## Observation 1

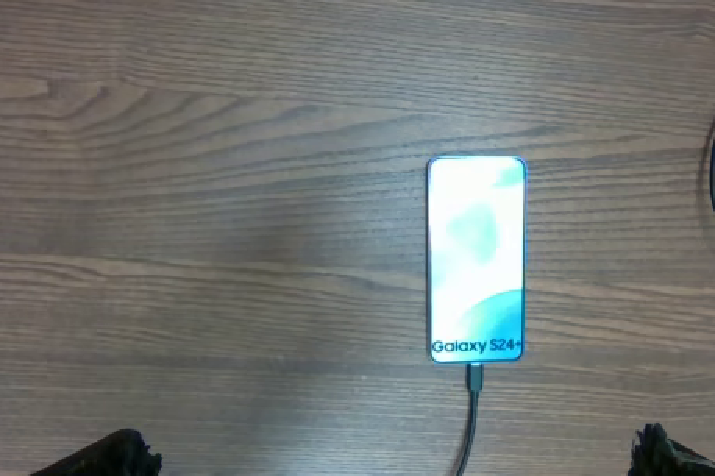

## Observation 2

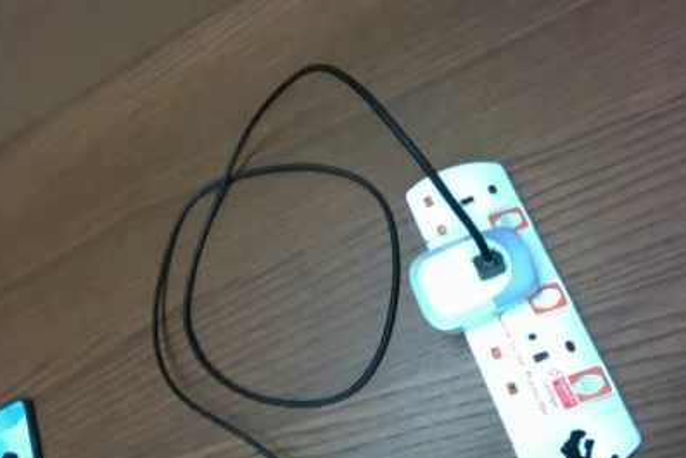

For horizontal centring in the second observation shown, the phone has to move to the right.
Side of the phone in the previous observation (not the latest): right.
